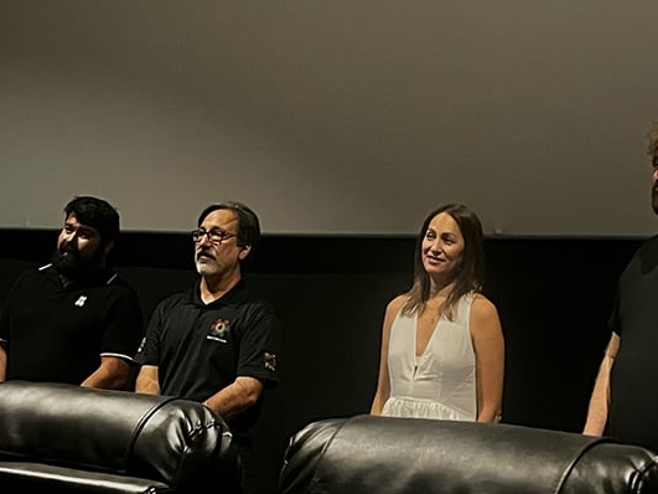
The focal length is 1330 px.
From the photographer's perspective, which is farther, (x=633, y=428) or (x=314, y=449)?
(x=633, y=428)

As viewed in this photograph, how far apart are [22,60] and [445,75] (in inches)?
72.7

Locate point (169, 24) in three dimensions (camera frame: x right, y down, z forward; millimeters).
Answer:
(-563, -784, 4683)

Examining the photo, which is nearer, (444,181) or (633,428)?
(633,428)

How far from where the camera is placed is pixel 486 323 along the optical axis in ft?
11.8

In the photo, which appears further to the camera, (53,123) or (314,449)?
(53,123)

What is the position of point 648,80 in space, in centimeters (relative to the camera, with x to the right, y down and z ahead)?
(88, -46, 363)

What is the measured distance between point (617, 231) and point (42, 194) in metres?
2.29

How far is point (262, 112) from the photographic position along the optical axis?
14.6 ft

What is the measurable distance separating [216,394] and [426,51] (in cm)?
121

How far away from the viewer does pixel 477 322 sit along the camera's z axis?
3610 millimetres

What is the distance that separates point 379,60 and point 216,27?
700 millimetres

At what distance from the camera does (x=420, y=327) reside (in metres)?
3.68

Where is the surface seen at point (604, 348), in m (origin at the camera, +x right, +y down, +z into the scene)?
(0.82, 0.30, 3.95)

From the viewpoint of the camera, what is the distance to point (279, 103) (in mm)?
4396

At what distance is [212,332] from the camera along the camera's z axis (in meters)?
3.96

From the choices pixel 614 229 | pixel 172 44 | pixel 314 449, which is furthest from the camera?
pixel 172 44

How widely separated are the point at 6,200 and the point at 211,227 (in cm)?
132

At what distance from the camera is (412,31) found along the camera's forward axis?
410 centimetres

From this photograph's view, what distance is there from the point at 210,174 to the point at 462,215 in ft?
3.82

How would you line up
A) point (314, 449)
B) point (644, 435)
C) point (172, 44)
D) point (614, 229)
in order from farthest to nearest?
point (172, 44) > point (614, 229) > point (644, 435) > point (314, 449)

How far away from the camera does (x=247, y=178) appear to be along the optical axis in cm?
449

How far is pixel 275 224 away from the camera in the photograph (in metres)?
4.41
